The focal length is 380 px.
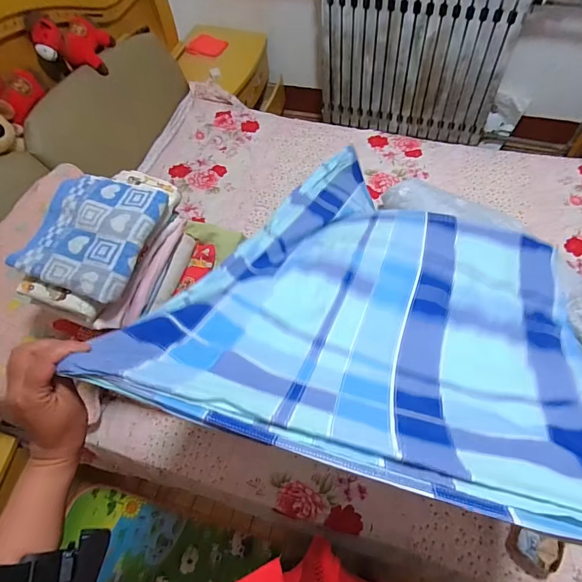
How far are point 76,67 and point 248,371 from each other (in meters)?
1.460

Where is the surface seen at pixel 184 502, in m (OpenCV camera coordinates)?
(-0.374, 0.761, 1.324)

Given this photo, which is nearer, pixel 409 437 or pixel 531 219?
pixel 409 437

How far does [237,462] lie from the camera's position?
96.4 cm

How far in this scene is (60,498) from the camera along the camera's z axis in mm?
389

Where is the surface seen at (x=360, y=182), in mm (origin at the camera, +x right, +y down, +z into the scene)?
(210, -316, 1124)

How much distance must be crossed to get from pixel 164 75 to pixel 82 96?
1.167 ft

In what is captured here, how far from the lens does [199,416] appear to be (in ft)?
1.194

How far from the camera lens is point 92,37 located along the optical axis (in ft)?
4.743

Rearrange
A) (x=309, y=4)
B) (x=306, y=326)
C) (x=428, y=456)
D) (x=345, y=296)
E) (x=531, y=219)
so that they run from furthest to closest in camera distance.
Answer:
(x=309, y=4) → (x=531, y=219) → (x=345, y=296) → (x=306, y=326) → (x=428, y=456)

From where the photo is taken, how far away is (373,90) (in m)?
1.946

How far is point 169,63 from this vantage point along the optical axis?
1.659 meters

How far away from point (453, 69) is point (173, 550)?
7.399 ft

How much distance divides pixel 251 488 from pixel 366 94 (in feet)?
6.226

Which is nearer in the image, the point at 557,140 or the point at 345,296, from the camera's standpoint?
the point at 345,296

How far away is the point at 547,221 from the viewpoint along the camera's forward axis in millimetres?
1263

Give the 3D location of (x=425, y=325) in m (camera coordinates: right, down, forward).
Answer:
(0.244, 0.063, 0.655)

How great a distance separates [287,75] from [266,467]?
6.990ft

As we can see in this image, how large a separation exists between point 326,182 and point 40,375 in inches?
32.81

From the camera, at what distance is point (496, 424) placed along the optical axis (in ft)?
1.557

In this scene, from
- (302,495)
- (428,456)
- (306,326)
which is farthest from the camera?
(302,495)

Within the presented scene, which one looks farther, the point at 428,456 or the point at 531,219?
the point at 531,219

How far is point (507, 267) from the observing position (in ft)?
2.601
